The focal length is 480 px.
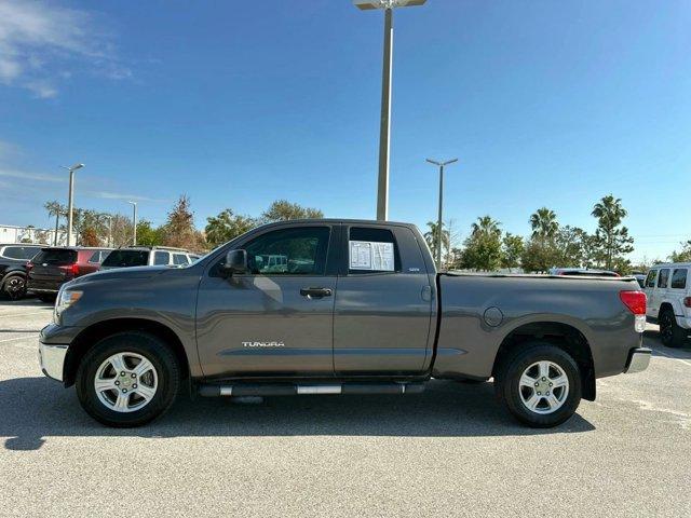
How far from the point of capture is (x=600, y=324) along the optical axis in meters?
4.54

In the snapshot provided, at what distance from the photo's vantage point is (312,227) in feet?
15.3

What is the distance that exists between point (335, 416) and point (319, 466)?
3.76 ft

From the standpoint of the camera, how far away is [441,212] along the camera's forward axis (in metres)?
28.5

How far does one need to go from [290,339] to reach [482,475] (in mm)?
1884

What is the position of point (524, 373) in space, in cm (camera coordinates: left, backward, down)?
(-166, -450, 107)

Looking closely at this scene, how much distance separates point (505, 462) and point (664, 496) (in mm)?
1033

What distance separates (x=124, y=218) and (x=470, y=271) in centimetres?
5893

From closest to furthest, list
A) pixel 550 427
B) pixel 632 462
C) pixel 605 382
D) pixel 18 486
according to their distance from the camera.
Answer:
pixel 18 486, pixel 632 462, pixel 550 427, pixel 605 382

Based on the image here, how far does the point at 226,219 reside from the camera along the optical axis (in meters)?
57.5

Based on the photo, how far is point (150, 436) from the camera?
4.09m

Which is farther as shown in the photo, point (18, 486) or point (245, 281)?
point (245, 281)

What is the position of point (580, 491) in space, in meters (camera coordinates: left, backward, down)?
(-1.61, -3.31, 1.59)

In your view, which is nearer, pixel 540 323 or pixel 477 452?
pixel 477 452

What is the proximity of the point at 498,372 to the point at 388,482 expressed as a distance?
1745 millimetres

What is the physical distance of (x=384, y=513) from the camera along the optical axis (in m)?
2.96

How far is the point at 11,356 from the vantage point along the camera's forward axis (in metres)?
6.98

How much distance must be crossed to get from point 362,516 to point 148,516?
127 centimetres

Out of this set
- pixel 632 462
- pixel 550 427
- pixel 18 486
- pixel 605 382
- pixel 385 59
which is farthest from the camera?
pixel 385 59

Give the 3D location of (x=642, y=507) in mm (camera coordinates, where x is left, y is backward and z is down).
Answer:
(-1909, -3104, 1597)

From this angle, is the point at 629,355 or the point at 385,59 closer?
the point at 629,355

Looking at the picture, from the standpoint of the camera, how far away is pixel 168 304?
4.27 meters

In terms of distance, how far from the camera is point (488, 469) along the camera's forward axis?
361cm
